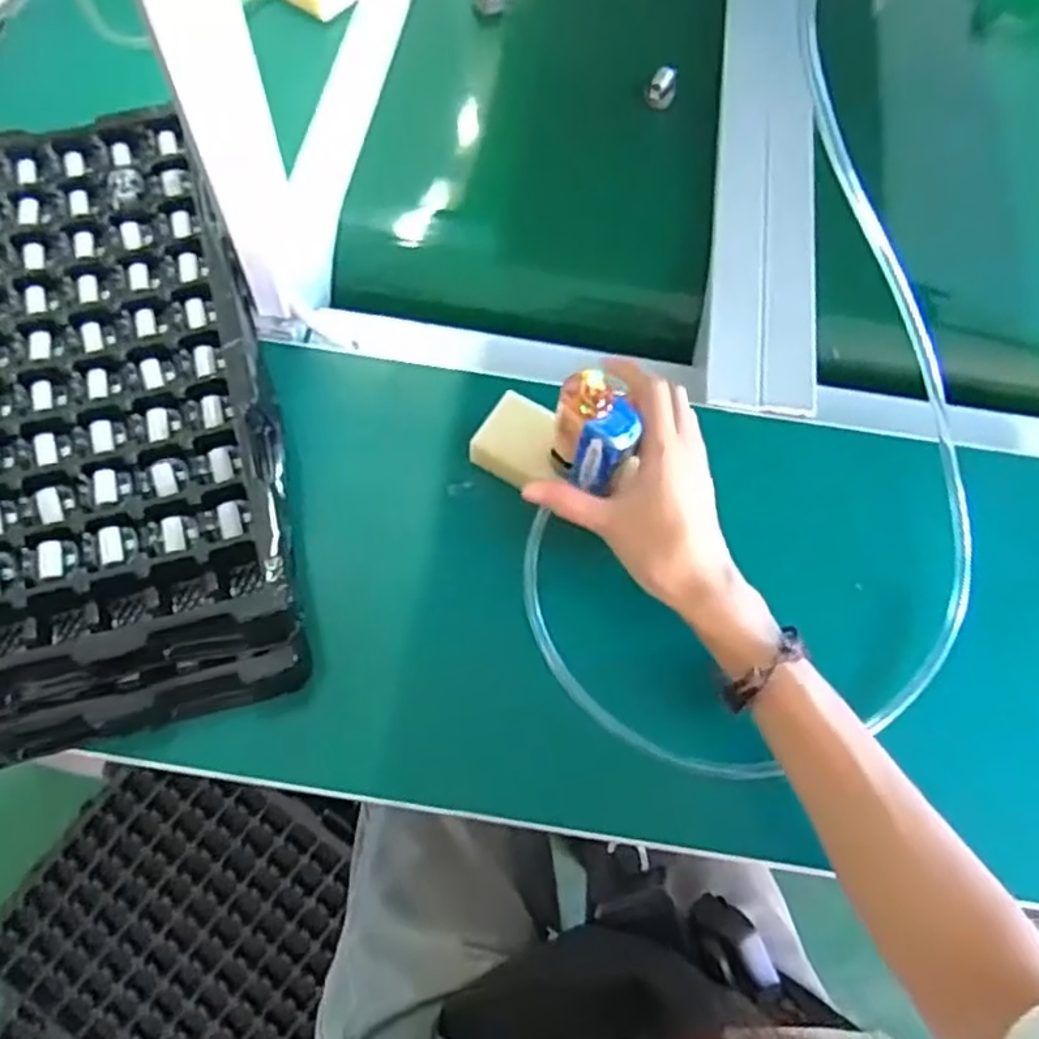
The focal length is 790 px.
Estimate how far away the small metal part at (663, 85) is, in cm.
70.9
